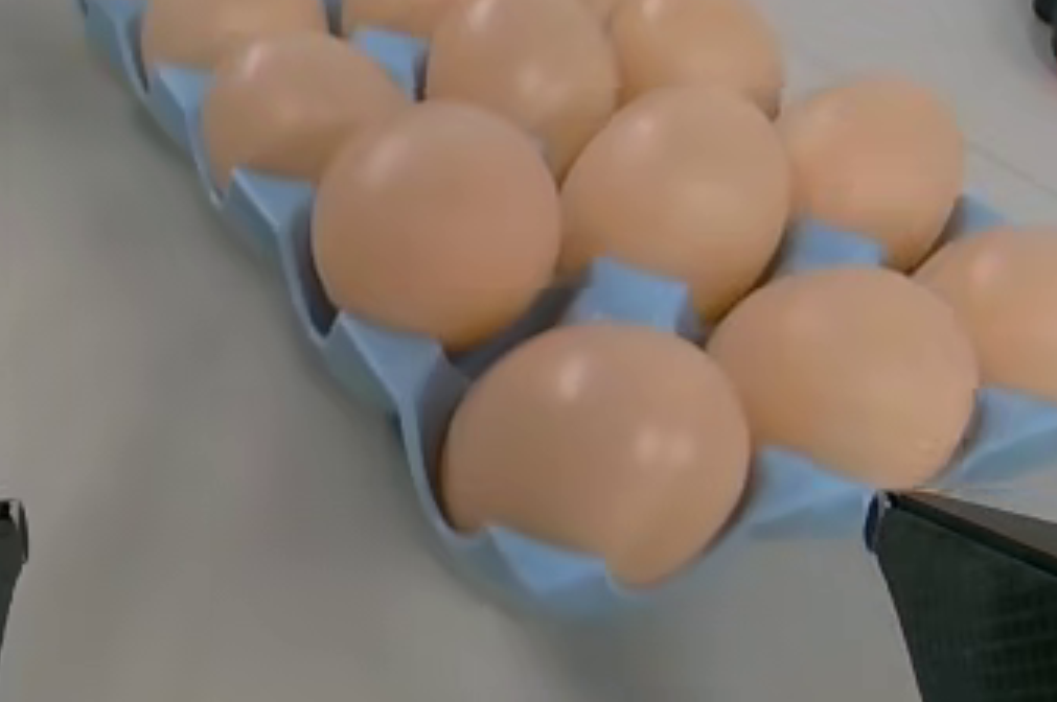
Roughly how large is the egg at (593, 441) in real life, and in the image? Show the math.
True span ~ 4.3 cm
Edge pixels: (463, 399), (744, 490)
Span in pixels = sqrt((744 - 463)**2 + (490 - 399)**2) = 295 px
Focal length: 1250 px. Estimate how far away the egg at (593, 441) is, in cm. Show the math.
Distance from the camera = focal length * true span / span in pixels = 1250 * 4.3 / 295 = 18.2 cm
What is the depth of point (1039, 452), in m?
0.213
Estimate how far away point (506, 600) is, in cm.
20.2
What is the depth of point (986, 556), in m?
0.085
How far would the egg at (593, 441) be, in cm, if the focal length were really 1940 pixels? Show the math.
Distance from the camera = focal length * true span / span in pixels = 1940 * 4.3 / 295 = 28.3 cm
